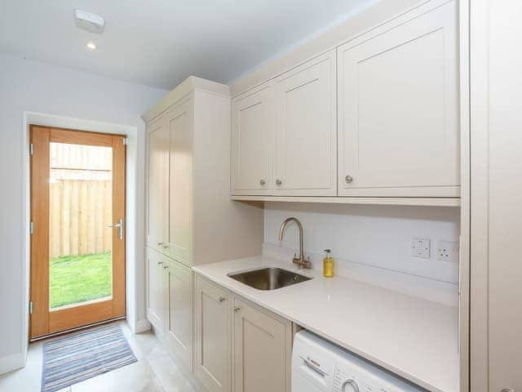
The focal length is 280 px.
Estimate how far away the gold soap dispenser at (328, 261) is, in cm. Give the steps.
Opposite edges: (328, 248), (328, 277)
Actual size ≈ 18.1 cm
Apparent size = 277 - 248 = 29 px
Distance from the camera = focal length · actual size / apparent size = 280 · 18.1 / 29 = 174.8 cm
